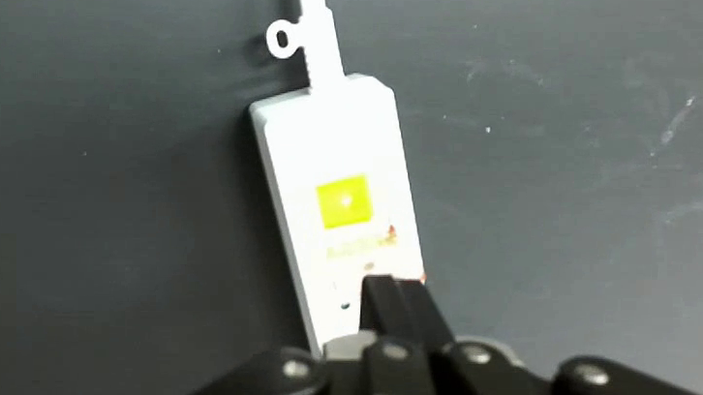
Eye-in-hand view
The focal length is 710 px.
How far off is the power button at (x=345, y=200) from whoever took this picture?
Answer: Its depth is about 10.8 inches.
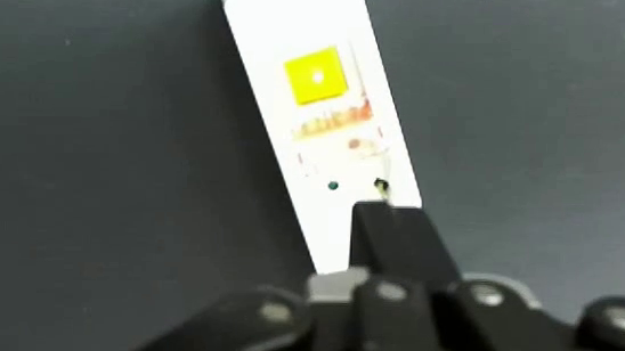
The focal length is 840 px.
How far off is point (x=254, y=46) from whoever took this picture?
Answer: Its depth is about 12.2 inches.
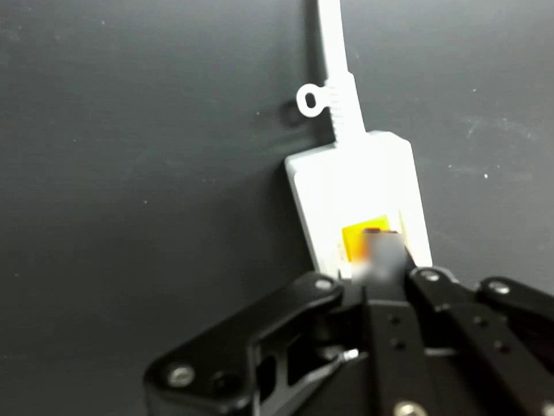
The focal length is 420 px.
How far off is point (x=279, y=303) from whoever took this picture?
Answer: Its depth is about 4.4 inches.
